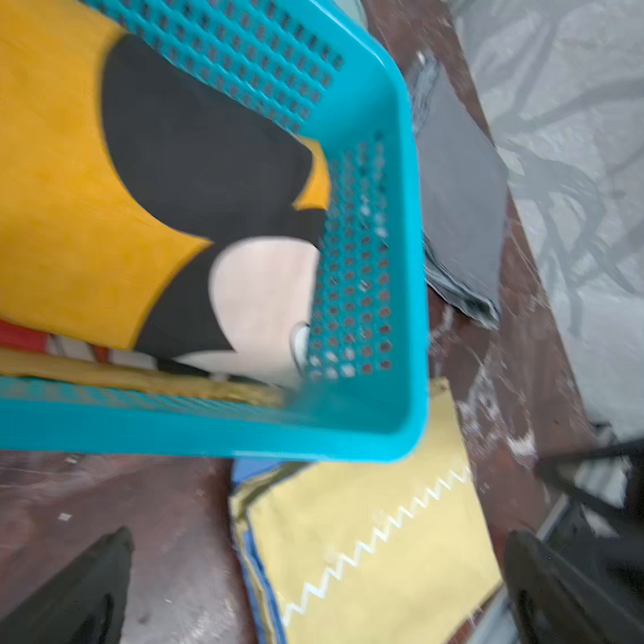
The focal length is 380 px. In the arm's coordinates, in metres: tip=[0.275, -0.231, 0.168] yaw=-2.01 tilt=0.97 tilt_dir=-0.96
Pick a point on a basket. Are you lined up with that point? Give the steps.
Basket: pixel (292, 60)
Going straight down, the gripper lands at: (152, 508)
Error right in the picture ~ 0.037 m
Error up in the picture ~ 0.268 m
Picture right, in the arm's axes = (cos(yaw), sin(yaw)) = (cos(-2.01), sin(-2.01)) = (-0.425, -0.905)
Picture up, in the arm's axes = (-sin(yaw), cos(yaw)) = (0.905, -0.425)
Move = error right * picture right + error up * picture up = 0.037 * (-0.425, -0.905) + 0.268 * (0.905, -0.425) = (0.227, -0.147) m
Goal = tip + move = (0.275, -0.231) + (0.227, -0.147) = (0.502, -0.378) m
Distance to move = sqrt(0.227**2 + (-0.147)**2) = 0.270 m
Lined up (within 0.02 m)? 0.270 >= 0.02, so no
